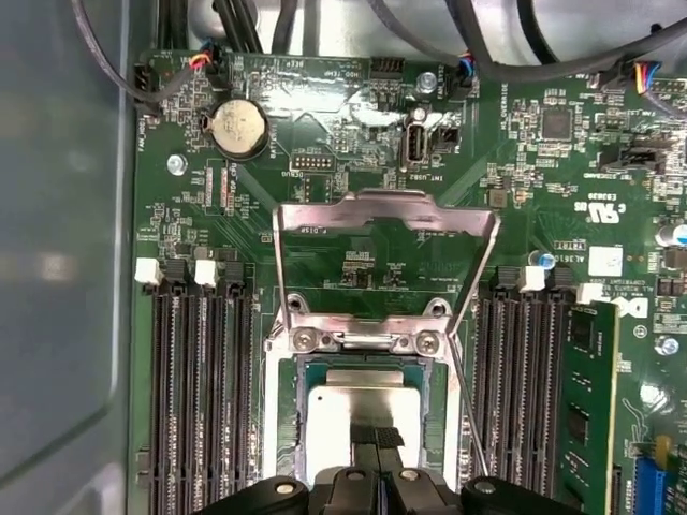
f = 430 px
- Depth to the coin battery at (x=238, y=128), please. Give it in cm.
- 15.6 centimeters
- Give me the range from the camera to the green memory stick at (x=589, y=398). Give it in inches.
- 5.7 inches
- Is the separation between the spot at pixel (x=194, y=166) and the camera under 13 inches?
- Yes
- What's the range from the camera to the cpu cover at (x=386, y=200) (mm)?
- 108 millimeters
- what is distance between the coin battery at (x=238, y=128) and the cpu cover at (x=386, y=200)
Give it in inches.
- 3.0 inches
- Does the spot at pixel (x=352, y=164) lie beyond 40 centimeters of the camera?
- No
